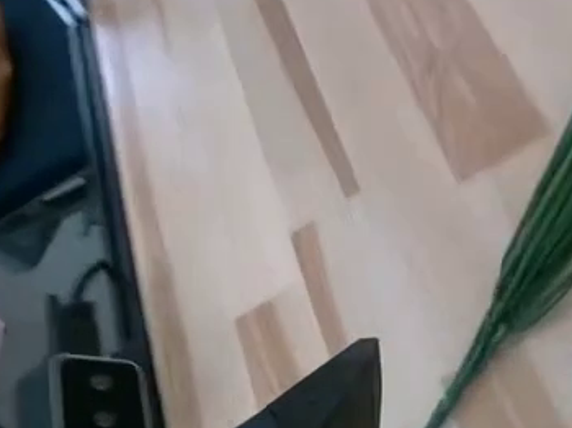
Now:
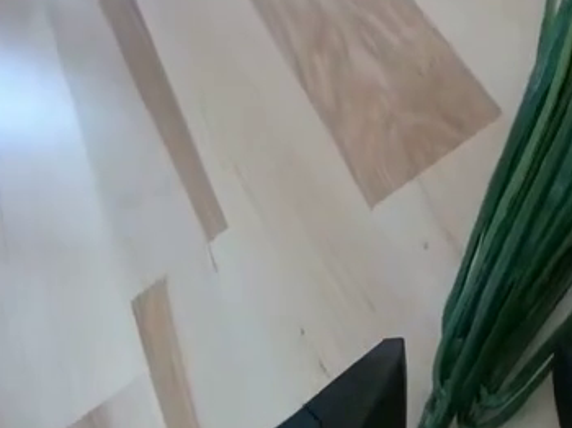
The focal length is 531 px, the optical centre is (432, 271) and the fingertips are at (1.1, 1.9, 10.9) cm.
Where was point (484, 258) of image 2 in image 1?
[532, 225]
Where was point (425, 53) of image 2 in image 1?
[501, 85]
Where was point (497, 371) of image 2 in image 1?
[531, 296]
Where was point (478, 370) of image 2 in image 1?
[519, 295]
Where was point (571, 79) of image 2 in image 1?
out of view
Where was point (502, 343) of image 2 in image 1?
[535, 280]
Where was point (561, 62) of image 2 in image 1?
out of view
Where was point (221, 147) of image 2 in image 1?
[356, 136]
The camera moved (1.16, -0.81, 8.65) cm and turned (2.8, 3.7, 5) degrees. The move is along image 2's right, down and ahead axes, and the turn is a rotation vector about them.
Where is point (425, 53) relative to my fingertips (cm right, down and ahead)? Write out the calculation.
In image 1: (501, 85)
Lens distortion: small
Without the rotation = (501, 85) rotated by (-2.8, -3.7, -5) degrees = (451, 111)
Disparity in y = 111 - 53 = 58 px
Pixels from centre = 111 - 271 = -160 px
Depth = (focal length × move down - pixels from centre × move ahead) / disparity = (531 × (-0.81) - (-160) × 8.65) / 58 = (-430.11 - (-1384)) / 58 = 953.89 / 58 = 16.4 cm
Right of the camera = (x - centre x) × depth / focal length = (425 - 432) × 16.4 / 531 = -0.2 cm
Down from the camera = (y - centre y) × depth / focal length = (53 - 271) × 16.4 / 531 = -6.7 cm
Offset = (right, down, depth) - fingertips = (-0.2, -6.7, 16.4) - (1.1, 1.9, 10.9) = (-1.3, -8.6, 5.5) cm
If I closed now, would that point be between the fingertips? no
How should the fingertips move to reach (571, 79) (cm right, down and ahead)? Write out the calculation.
In image 1: out of view, so can't triangulate
Depth ≈ 12.6 cm
Right of the camera = (x - centre x) × depth / focal length = (571 - 432) × 12.6 / 531 = 3.3 cm
Down from the camera = (y - centre y) × depth / focal length = (79 - 271) × 12.6 / 531 = -4.6 cm
Offset = (right, down, depth) - fingertips = (3.3, -4.6, 12.6) - (1.1, 1.9, 10.9) = (2.2, -6.5, 1.7) cm
If I closed now, would that point be between the fingertips? no
